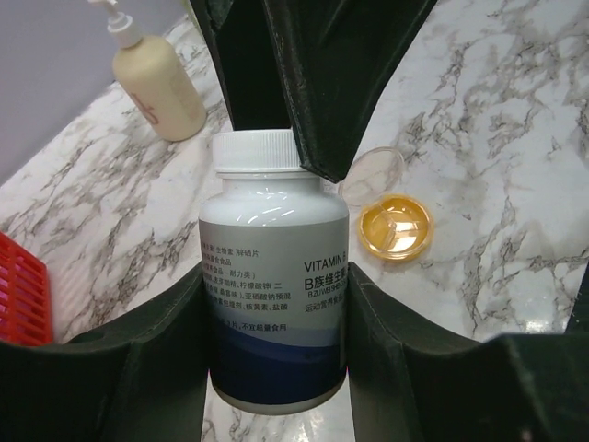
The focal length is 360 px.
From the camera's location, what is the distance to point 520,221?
355 millimetres

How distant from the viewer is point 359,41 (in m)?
0.101

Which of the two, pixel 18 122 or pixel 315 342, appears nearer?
pixel 315 342

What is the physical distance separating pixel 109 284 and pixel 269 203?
382mm

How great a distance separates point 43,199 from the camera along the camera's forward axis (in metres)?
0.504

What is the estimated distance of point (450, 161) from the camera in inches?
15.93

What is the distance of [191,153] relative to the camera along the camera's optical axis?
0.491 meters

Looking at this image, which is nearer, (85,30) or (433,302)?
(433,302)

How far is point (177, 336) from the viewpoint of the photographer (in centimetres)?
9.4

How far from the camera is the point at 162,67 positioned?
0.417 meters

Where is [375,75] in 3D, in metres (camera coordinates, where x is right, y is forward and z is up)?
(0.023, 0.106, 0.044)

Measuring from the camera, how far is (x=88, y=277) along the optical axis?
1.387 feet

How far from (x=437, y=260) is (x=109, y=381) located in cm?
33.7

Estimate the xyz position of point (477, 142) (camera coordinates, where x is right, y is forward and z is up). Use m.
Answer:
(0.207, 0.411, 0.095)

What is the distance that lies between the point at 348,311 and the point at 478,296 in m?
0.256

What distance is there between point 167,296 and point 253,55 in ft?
0.286

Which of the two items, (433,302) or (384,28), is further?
(433,302)
